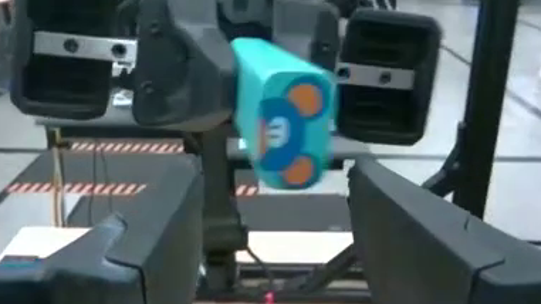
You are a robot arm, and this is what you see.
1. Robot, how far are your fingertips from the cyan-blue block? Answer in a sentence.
Distance from the claw tips to the cyan-blue block is estimated at 2.8 centimetres.
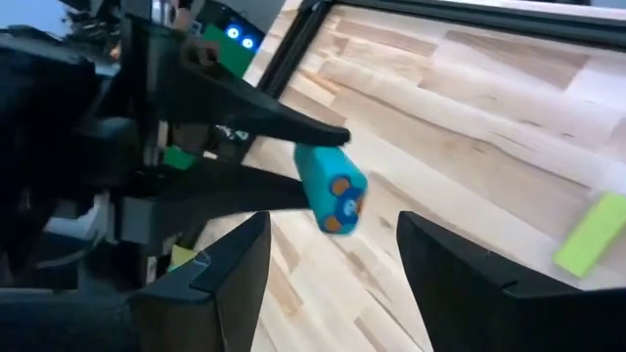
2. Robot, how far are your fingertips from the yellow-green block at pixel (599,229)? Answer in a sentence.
Distance from the claw tips to the yellow-green block at pixel (599,229) is estimated at 28.3 centimetres.
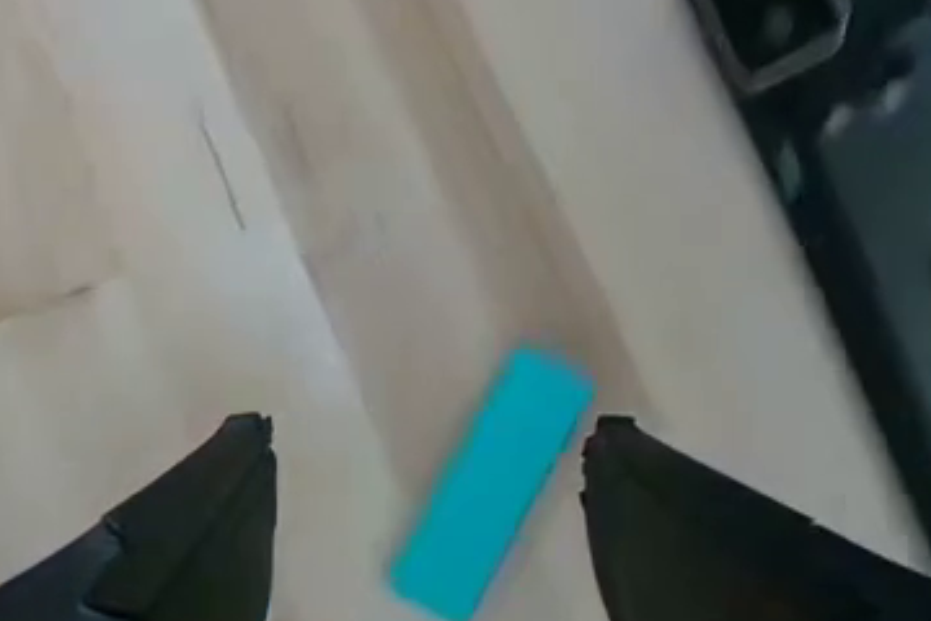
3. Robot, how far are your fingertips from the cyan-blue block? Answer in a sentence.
Distance from the claw tips to the cyan-blue block is estimated at 13.3 centimetres.
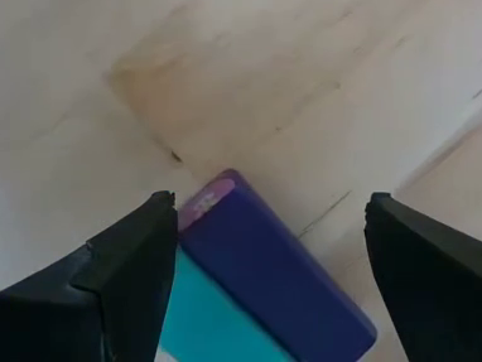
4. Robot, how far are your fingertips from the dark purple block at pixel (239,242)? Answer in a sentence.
Distance from the claw tips to the dark purple block is estimated at 1.5 centimetres.
